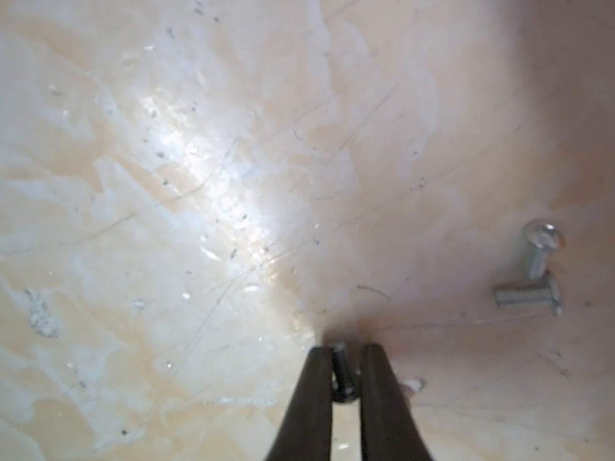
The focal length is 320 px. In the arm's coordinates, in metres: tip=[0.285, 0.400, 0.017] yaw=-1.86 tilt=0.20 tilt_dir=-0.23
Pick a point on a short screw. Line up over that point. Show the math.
Short screw: pixel (526, 292)
Where the gripper would land: (343, 365)
Error right in the picture: about 0.050 m
Error up in the picture: about 0.025 m
Picture right, in the arm's axes = (cos(yaw), sin(yaw)) = (cos(-1.86), sin(-1.86)) = (-0.285, -0.958)
Picture up, in the arm's axes = (-sin(yaw), cos(yaw)) = (0.958, -0.285)
Move = error right * picture right + error up * picture up = 0.050 * (-0.285, -0.958) + 0.025 * (0.958, -0.285) = (0.010, -0.055) m
New position = tip + move = (0.285, 0.400) + (0.010, -0.055) = (0.295, 0.345) m
Distance to move = sqrt(0.010^2 + (-0.055)^2) = 0.056 m
Lined up to begin with (within 0.02 m)? 0.056 >= 0.02, so no
